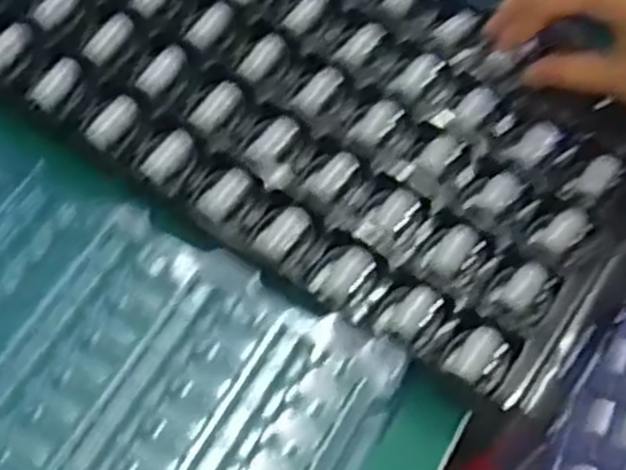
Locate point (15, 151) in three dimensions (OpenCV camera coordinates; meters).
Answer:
(-0.135, -0.037, 0.388)

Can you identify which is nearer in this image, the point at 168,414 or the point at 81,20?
the point at 168,414

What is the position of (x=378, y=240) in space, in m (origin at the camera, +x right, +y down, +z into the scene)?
(0.028, 0.003, 0.381)

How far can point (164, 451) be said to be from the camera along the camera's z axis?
326 mm

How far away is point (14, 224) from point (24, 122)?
54mm

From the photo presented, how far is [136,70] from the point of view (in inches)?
16.43

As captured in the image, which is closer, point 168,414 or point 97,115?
point 168,414

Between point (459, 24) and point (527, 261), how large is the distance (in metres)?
0.137

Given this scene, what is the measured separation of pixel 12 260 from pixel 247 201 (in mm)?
106

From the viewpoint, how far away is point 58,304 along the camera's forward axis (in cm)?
35.4

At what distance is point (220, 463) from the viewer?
12.89 inches

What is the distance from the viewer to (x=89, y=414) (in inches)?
13.05

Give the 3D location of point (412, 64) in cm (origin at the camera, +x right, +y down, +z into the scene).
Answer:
(4.8, -8.3, 44.5)

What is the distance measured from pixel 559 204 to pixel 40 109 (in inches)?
9.59

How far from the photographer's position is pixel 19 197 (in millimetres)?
373

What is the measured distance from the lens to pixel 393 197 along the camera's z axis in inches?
15.60

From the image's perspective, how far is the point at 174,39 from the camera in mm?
432

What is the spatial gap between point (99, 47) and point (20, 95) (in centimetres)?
4.8

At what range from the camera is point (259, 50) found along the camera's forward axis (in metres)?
0.434

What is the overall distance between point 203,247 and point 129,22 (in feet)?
0.428

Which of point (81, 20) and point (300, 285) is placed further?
point (81, 20)
